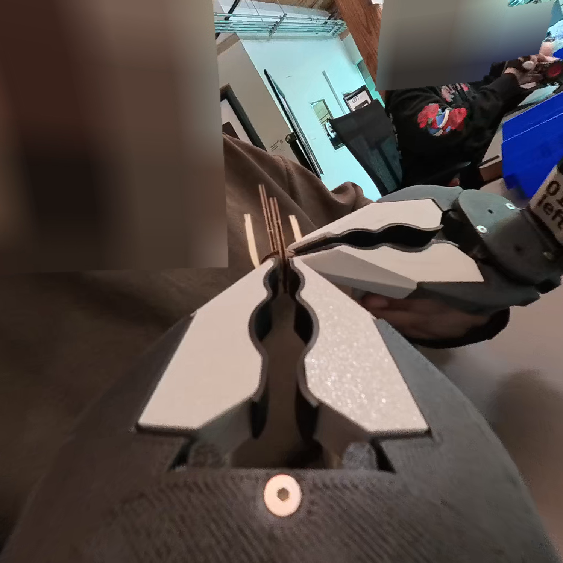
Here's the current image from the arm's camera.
Of the surface at x=398, y=351 and the surface at x=534, y=139, which lies nearer to the camera? Answer: The surface at x=398, y=351
I want to know how far the surface at x=246, y=204 is from the surface at x=534, y=139. [cm] Round it. Answer: 43 cm
For the surface at x=473, y=394 and the surface at x=281, y=116, which is farther from the camera? Answer: The surface at x=281, y=116
